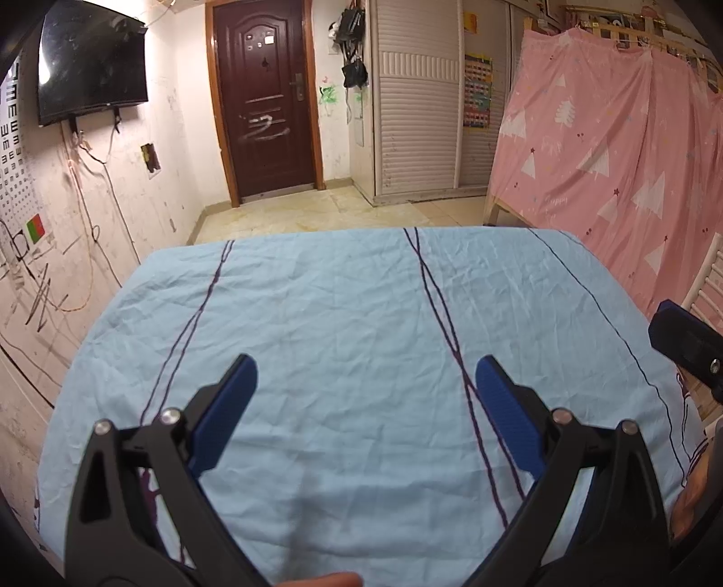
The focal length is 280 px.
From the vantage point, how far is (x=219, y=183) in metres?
2.155

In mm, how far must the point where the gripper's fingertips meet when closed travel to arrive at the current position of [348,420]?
42

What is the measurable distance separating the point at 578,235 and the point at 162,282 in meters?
1.612

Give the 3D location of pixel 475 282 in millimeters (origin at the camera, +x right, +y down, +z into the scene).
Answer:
(96, -2, 231)

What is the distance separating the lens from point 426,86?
1622mm

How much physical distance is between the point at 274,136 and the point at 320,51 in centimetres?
87.5

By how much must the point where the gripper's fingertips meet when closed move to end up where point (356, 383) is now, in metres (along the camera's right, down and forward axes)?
(-0.005, 0.024, 0.029)

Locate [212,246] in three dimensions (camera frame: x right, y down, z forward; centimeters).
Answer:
(-17.9, -4.5, 28.9)

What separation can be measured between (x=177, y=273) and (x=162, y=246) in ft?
4.846

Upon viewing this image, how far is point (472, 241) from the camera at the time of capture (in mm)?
284

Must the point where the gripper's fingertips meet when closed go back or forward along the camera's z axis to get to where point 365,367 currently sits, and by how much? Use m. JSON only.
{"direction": "forward", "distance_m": 0.038}

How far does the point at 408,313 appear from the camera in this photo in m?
0.205

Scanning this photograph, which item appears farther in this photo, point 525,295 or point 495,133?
point 495,133

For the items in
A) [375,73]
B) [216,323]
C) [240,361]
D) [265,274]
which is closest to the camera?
[240,361]

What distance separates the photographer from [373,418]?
141mm

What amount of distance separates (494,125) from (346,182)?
1.502 metres

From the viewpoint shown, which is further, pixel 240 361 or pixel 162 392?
pixel 162 392

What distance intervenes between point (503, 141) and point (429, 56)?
845mm

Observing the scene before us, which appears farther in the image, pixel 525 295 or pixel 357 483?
pixel 525 295

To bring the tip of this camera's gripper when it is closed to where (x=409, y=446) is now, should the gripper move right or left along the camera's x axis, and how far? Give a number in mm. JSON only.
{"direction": "right", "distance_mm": 23}

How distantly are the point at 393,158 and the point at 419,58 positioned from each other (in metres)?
0.829

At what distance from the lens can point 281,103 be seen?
75.97 inches

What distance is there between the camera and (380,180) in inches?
79.68

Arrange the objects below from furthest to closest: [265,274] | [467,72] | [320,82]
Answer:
[320,82] → [467,72] → [265,274]

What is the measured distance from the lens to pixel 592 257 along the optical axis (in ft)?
0.854

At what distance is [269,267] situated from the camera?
0.252m

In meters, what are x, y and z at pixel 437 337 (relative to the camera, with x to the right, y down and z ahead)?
(0.049, 0.036, 0.186)
